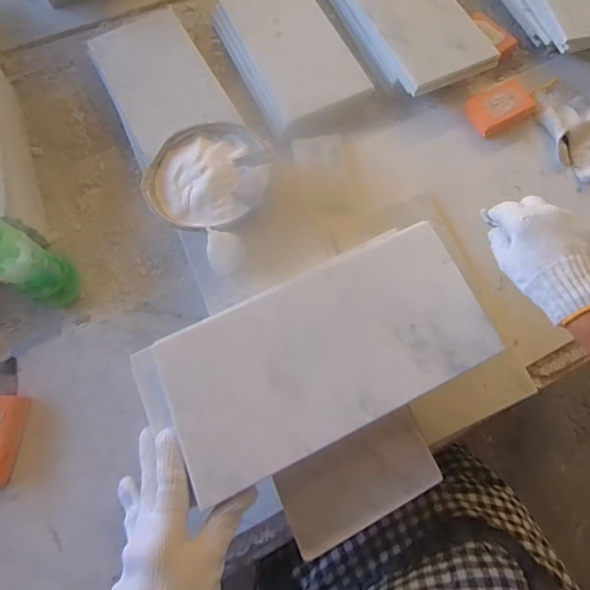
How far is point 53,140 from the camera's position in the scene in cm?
71.8

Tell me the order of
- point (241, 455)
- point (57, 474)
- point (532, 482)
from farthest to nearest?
1. point (532, 482)
2. point (57, 474)
3. point (241, 455)

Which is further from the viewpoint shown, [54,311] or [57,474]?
[54,311]

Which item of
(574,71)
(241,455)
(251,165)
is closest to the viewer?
(241,455)

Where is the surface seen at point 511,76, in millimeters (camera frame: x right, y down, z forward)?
(372, -376, 657)

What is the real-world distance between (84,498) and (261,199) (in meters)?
0.393

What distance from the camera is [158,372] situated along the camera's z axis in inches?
17.31

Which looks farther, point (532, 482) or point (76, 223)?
point (532, 482)

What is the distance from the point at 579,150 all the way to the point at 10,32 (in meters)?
0.991

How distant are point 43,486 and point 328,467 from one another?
13.42 inches

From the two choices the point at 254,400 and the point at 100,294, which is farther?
the point at 100,294

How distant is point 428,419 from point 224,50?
26.58 inches

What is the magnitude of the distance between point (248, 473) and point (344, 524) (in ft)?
0.379

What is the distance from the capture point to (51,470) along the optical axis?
57.8cm

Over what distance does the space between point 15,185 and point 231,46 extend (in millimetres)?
392

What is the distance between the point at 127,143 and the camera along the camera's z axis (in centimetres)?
69.2

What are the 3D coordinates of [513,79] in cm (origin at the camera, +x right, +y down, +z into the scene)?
(36.8, -36.3, 64.3)

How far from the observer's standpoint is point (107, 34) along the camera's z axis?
0.728 meters

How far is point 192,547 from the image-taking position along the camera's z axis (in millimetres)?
394

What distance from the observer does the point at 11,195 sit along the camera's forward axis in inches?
23.81

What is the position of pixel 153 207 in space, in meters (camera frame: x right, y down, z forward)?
(-0.160, -0.105, 0.515)

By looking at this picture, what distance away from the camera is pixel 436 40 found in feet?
2.019

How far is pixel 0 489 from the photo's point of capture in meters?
0.579
